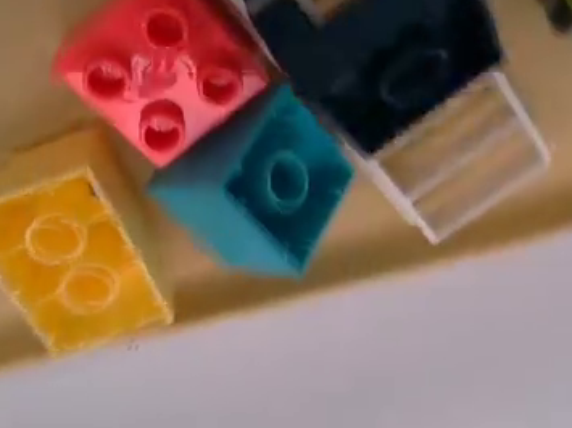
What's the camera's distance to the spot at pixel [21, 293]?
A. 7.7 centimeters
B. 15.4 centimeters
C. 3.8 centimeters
B
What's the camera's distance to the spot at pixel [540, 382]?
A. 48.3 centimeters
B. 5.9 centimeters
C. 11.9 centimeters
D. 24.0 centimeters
D
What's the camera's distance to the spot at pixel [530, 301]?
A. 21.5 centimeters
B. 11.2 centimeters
A
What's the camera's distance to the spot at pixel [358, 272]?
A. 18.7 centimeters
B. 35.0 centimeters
A
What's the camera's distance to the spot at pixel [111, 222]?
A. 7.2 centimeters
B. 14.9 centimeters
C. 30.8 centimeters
B
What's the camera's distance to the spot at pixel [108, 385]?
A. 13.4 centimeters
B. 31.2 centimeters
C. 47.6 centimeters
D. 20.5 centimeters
D
